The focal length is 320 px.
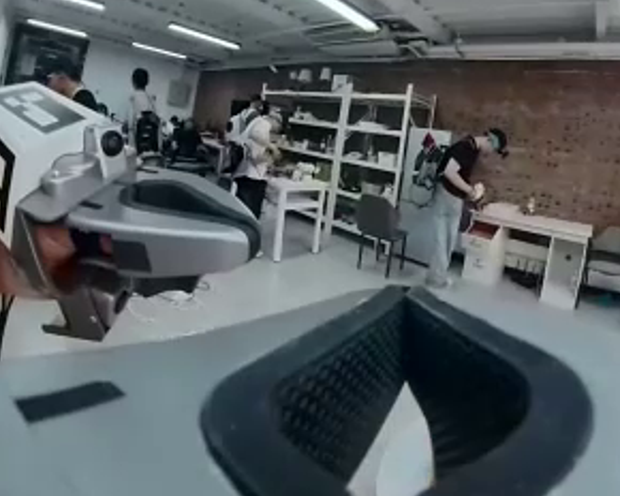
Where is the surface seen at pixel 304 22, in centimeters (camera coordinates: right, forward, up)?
(-24.6, 386.2, 310.7)

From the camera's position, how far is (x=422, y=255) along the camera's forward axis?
361.7cm

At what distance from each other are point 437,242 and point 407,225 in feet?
2.80

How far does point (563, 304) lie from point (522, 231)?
3.062 ft

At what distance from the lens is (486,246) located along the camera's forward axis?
2.93 m

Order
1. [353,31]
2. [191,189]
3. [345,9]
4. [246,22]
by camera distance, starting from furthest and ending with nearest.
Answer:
[246,22]
[353,31]
[345,9]
[191,189]

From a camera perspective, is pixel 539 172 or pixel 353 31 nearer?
pixel 539 172

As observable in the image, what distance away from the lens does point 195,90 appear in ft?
19.29

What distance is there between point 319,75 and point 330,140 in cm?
104.0

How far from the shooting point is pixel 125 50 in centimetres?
496.0

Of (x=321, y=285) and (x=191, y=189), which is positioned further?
(x=321, y=285)

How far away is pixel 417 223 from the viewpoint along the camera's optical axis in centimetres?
356.3

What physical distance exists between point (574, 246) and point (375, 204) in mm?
2134

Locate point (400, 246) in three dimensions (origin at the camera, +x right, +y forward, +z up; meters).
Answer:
(1.054, 3.800, -0.018)

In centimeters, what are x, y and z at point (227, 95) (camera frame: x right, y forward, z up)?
(-166.7, 568.1, 271.3)

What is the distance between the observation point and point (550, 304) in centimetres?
267.3

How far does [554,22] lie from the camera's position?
6.897 feet

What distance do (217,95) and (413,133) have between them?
13.819 ft

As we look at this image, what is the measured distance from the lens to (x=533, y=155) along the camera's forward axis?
9.417 ft

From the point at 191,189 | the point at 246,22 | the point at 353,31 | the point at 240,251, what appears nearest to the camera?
the point at 240,251

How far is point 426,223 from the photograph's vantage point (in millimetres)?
3482

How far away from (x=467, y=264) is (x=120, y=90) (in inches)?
242.48

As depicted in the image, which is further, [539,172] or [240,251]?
[539,172]
